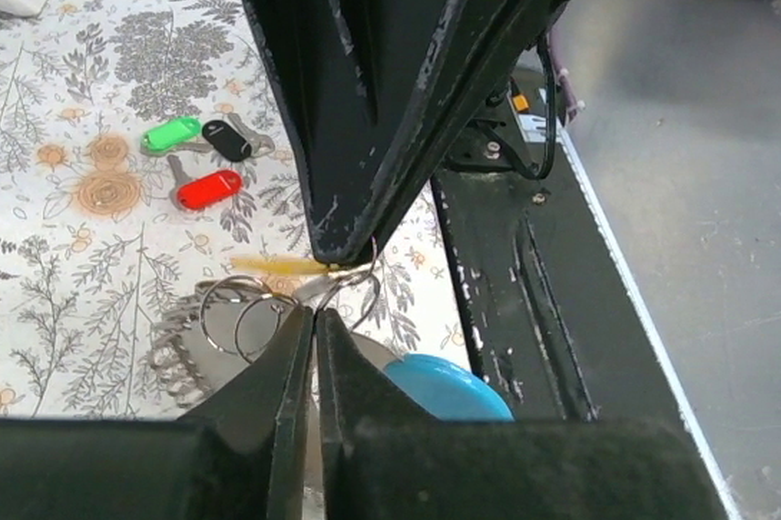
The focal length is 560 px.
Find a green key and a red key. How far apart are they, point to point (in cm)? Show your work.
Green key: pixel (161, 138), depth ~ 41.2 cm
Red key: pixel (218, 185), depth ~ 39.2 cm
Offset in the image plane ~ 6.0 cm
Depth offset = 41.2 - 39.2 = 2.0 cm
Distance = sqrt(offset in the image plane**2 + depth offset**2) = sqrt(6.0**2 + 2.0**2) = 6.3 cm
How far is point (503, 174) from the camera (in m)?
0.438
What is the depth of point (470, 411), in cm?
15.4
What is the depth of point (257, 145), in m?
0.425
